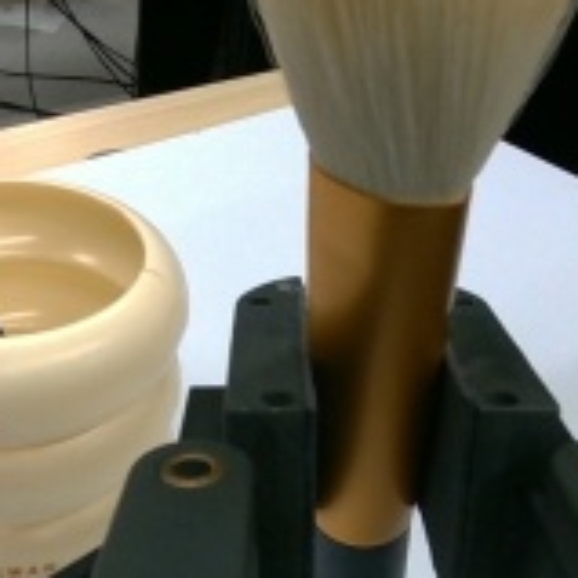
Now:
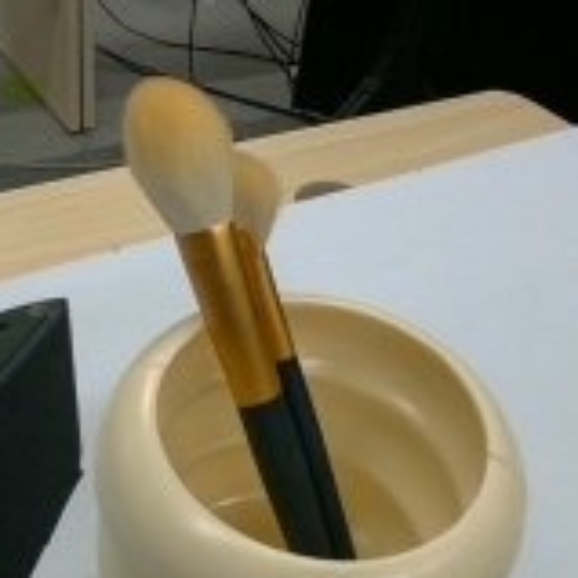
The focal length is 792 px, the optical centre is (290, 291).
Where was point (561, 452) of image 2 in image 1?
hidden
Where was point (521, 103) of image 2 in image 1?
hidden
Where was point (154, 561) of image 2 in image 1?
out of view
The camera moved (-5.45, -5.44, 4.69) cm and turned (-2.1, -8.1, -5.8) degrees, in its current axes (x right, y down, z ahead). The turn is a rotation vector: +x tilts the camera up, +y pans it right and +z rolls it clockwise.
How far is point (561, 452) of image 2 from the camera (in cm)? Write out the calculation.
Match in image 1: hidden, so can't triangulate
Estimated depth ≈ 32.0 cm
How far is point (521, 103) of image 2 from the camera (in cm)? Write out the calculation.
Match in image 1: hidden, so can't triangulate
Estimated depth ≈ 63.0 cm
